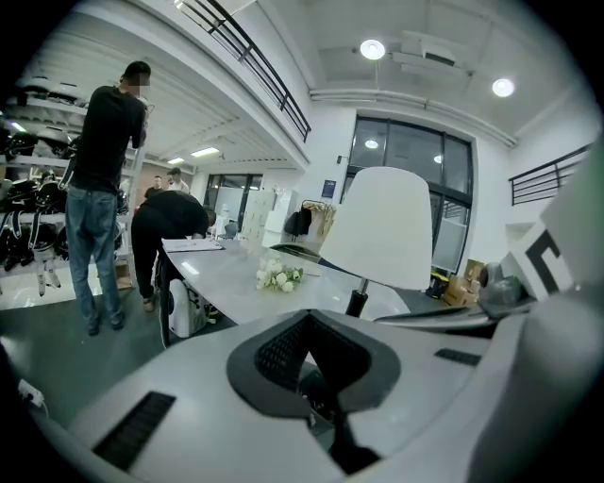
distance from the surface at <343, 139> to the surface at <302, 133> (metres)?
Looks like 1.051 metres.
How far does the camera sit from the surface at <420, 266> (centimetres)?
Approximately 16.5 centimetres.
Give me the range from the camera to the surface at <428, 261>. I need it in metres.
The depth is 0.174 metres.
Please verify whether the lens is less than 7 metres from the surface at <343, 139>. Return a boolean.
true
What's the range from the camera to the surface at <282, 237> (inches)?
Estimated at 130.7 inches.
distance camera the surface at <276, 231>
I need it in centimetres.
It's roughly 333.1 centimetres from the lens.
